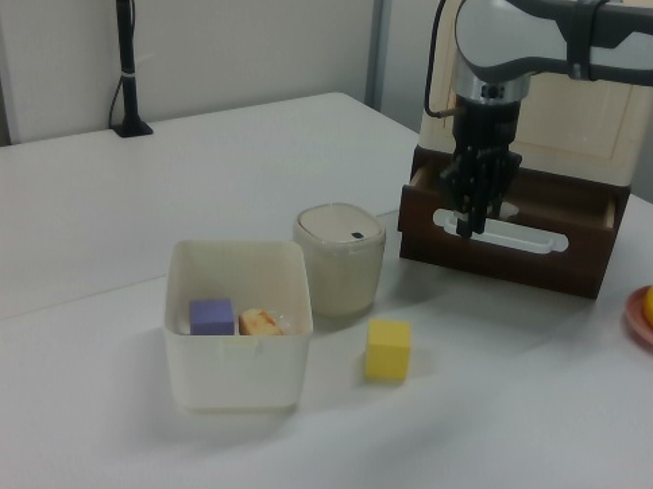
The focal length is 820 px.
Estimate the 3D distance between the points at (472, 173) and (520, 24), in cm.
25.5
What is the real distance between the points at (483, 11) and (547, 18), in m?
0.062
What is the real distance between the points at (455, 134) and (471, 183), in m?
0.063
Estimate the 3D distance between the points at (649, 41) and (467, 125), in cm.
29.4
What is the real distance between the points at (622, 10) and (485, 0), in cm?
12.8
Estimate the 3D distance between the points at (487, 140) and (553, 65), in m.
0.209
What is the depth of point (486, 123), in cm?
91.9
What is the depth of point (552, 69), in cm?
72.7
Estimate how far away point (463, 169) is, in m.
0.953
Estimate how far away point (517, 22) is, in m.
0.729
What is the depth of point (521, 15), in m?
0.726
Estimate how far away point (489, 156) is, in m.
0.970
